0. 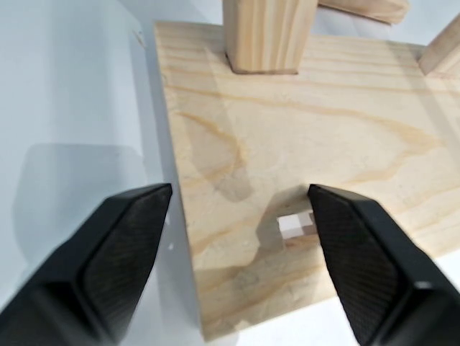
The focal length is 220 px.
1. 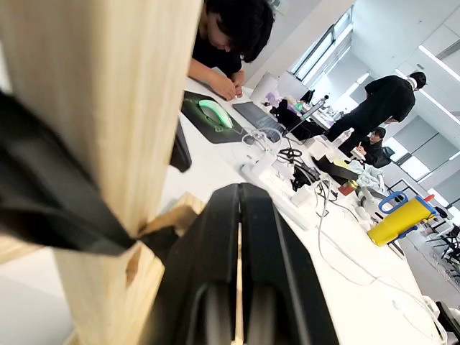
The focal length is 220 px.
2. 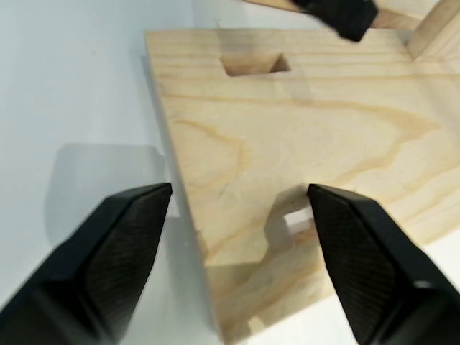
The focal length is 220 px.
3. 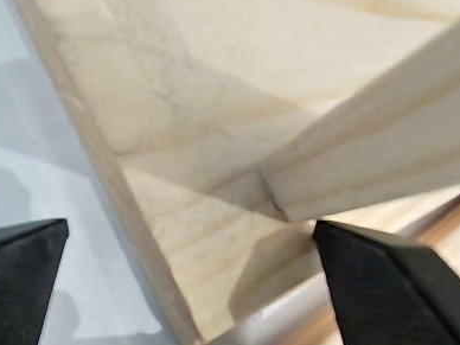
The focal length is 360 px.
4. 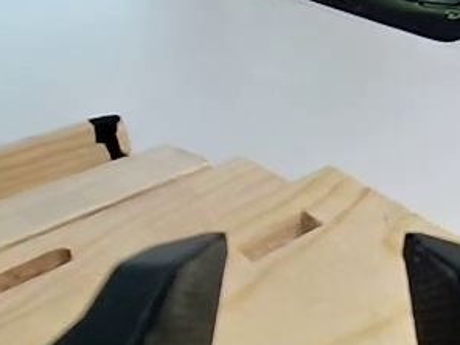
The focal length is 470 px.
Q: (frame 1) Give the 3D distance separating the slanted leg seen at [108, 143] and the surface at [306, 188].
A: Approx. 50.9 cm
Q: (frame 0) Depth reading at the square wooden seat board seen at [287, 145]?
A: Approx. 11.2 cm
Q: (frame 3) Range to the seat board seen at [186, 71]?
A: Approx. 10.8 cm
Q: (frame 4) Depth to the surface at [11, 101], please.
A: Approx. 36.4 cm
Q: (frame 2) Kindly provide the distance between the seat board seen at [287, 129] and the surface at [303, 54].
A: Approx. 6.2 cm
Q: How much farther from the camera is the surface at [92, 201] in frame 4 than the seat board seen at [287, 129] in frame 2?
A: 10.3 cm
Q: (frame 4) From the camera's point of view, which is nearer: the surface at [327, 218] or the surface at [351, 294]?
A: The surface at [351, 294]
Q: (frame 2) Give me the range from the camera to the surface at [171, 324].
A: Approx. 9.3 cm
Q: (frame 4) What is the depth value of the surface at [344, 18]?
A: Approx. 54.1 cm
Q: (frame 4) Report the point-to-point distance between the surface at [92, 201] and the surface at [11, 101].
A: Approx. 18.4 cm
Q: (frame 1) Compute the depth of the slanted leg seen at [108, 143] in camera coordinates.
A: Approx. 4.4 cm
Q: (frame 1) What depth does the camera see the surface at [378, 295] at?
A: Approx. 50.6 cm
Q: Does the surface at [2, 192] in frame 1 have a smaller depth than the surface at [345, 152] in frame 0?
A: Yep
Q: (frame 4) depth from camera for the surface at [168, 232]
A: Approx. 19.4 cm
